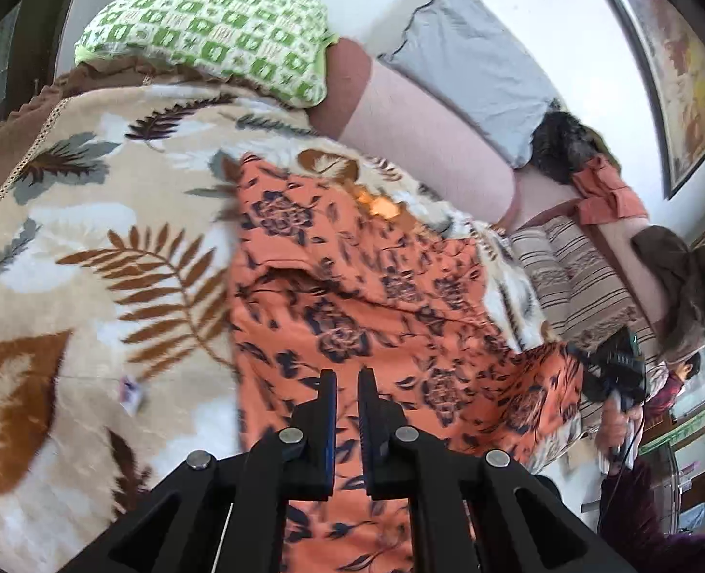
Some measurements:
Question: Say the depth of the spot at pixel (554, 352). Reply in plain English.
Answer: From the viewpoint of this photo, the spot at pixel (554, 352) is 0.338 metres away.

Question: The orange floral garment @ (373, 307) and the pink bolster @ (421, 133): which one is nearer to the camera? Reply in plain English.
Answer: Looking at the orange floral garment @ (373, 307) and the pink bolster @ (421, 133), what sits nearer the lens is the orange floral garment.

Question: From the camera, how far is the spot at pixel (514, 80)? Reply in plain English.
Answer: The camera sees the spot at pixel (514, 80) at a depth of 0.658 metres.

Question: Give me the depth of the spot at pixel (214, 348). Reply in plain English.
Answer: Looking through the camera, the spot at pixel (214, 348) is about 0.189 metres away.

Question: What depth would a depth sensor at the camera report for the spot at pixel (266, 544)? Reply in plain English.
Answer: The camera sees the spot at pixel (266, 544) at a depth of 0.038 metres.

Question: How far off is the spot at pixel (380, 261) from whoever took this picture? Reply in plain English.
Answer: The distance from the camera to the spot at pixel (380, 261) comes out to 0.381 metres.

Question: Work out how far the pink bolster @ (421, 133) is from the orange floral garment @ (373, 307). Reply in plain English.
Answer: In the real scene, the pink bolster @ (421, 133) and the orange floral garment @ (373, 307) are separated by 0.530 metres, point to point.

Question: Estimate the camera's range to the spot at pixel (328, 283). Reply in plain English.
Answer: The distance from the camera to the spot at pixel (328, 283) comes out to 0.293 metres.

